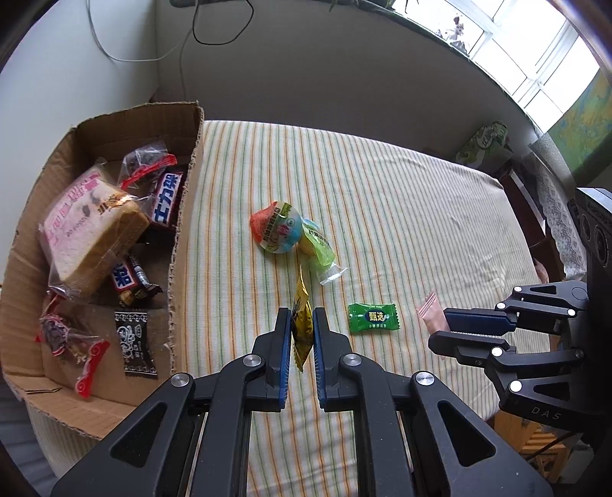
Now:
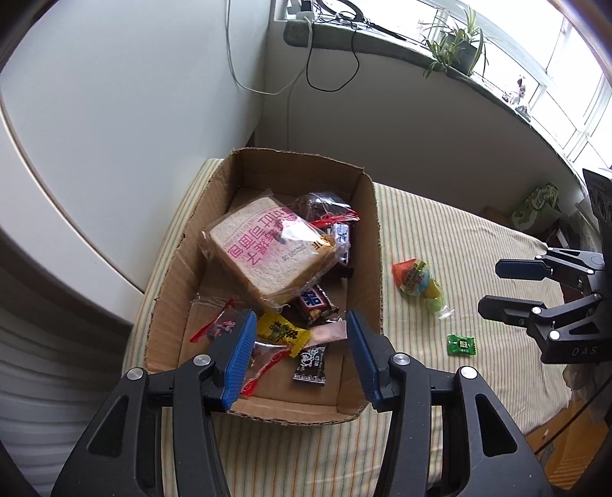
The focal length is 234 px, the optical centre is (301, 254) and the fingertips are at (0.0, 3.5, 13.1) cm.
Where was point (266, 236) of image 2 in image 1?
[71, 212]
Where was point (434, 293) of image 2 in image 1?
[312, 247]
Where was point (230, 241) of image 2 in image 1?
[49, 227]
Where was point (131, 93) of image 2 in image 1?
out of view
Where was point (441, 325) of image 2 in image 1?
[335, 292]
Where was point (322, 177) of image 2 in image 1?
[158, 127]
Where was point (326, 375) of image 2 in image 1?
[156, 365]
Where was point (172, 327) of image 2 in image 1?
[26, 329]
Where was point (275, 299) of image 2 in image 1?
[76, 284]
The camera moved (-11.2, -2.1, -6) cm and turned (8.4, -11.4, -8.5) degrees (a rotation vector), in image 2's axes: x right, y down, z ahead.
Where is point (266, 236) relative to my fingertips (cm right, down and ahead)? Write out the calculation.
Same point in image 1: (71, 212)
Lens distortion: too large to triangulate
Depth by eye ~ 20.4 cm
Right of the camera = (x - centre x) * depth / focal length = (266 - 301) * 20.4 / 234 = -3.1 cm
Down from the camera = (y - centre y) * depth / focal length = (236 - 254) * 20.4 / 234 = -1.6 cm
Offset = (right, down, depth) - fingertips = (-3.1, -1.6, 20.4) - (0.0, 3.5, 13.1) = (-3.1, -5.1, 7.3) cm
Between the fingers? no
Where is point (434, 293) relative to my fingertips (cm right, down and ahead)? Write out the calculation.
Same point in image 1: (312, 247)
Lens distortion: too large to triangulate
Depth by eye ~ 24.1 cm
Right of the camera ~ 15.7 cm
Down from the camera ~ 4.5 cm
Offset = (right, down, depth) - fingertips = (15.7, 4.5, 24.1) - (0.0, 3.5, 13.1) = (15.7, 1.0, 11.0) cm
Between the fingers? no
